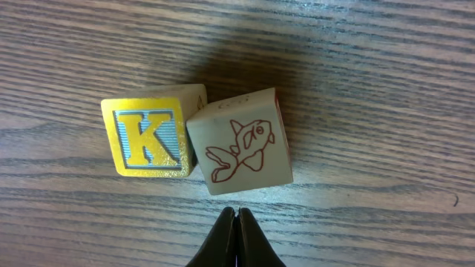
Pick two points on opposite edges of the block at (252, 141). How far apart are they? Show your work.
Real size ≈ 3.0 cm
Edges: (197, 154), (284, 134)
Size in the image = √((284 - 197)² + (154 - 134)²) = 89 px
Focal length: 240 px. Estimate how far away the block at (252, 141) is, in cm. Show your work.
Depth = focal length · real size / size in the image = 240 · 3.0 / 89 = 8.1 cm
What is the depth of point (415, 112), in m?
0.096
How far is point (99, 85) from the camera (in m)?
0.114
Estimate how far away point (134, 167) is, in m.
0.089
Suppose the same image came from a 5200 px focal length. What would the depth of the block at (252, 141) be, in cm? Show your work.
Depth = focal length · real size / size in the image = 5200 · 3.0 / 89 = 175.3 cm
